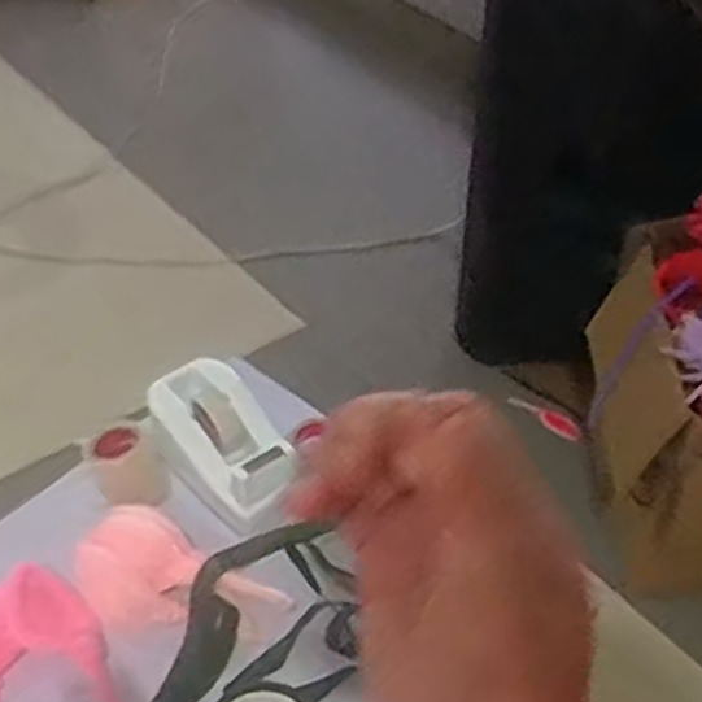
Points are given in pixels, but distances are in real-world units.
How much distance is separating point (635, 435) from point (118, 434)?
2.487 feet

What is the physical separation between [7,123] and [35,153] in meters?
0.084

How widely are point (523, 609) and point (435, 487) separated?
38 mm

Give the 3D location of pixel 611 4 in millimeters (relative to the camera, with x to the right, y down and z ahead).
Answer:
(285, -374, 1163)

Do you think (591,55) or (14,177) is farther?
(14,177)

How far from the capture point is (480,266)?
5.283ft

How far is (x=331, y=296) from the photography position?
1863mm

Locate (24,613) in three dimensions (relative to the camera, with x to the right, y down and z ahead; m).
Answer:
(-0.162, 0.130, 0.507)

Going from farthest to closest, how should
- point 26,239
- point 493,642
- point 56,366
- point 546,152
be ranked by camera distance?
1. point 26,239
2. point 56,366
3. point 546,152
4. point 493,642

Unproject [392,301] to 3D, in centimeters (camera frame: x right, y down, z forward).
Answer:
(7.4, -8.3, 183.8)

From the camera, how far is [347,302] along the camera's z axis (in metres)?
1.855

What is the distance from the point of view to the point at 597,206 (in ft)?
4.654

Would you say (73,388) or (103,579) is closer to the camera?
(103,579)

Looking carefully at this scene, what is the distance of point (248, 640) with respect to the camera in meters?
0.501

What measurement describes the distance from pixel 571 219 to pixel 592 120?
0.621 ft

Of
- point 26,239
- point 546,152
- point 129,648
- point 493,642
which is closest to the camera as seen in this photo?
point 493,642

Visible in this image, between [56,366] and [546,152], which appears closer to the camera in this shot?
[546,152]

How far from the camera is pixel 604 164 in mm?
1358

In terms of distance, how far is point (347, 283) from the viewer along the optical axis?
1853 mm

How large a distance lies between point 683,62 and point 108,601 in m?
0.902

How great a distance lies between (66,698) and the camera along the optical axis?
49.7 cm

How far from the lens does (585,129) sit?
133.2cm

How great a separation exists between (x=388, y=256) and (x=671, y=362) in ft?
2.544
